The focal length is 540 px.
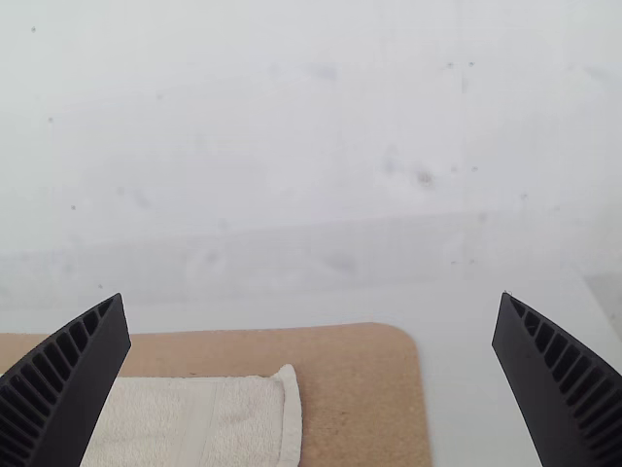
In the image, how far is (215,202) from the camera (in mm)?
762

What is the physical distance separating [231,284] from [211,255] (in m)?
0.06

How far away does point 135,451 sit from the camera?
1.117 feet

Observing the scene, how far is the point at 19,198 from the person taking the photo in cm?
76.7

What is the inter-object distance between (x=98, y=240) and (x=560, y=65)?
75.2cm

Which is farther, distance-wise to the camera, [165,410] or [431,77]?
[431,77]

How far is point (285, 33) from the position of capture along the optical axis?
636 mm

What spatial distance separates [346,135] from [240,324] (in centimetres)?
32.8

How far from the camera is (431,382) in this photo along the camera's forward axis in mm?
377

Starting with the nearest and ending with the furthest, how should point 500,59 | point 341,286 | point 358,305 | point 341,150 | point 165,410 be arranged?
point 165,410 → point 358,305 → point 500,59 → point 341,150 → point 341,286

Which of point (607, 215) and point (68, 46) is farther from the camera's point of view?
point (607, 215)

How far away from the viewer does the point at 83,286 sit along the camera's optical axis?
0.85 metres

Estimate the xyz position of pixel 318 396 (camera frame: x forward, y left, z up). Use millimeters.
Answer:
(373, 0, -109)

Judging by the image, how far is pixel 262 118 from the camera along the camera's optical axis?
696mm

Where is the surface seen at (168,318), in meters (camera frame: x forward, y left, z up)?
(0.511, 0.148, -0.073)

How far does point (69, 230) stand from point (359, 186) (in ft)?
1.55

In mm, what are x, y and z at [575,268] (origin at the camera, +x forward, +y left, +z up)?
(793, -426, -38)

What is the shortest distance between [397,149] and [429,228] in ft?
0.43

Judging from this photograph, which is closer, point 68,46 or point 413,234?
point 68,46

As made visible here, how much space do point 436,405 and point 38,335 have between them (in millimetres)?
409

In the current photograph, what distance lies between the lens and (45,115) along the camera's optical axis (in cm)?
69.3

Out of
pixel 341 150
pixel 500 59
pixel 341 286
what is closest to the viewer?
pixel 500 59

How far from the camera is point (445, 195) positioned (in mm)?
743
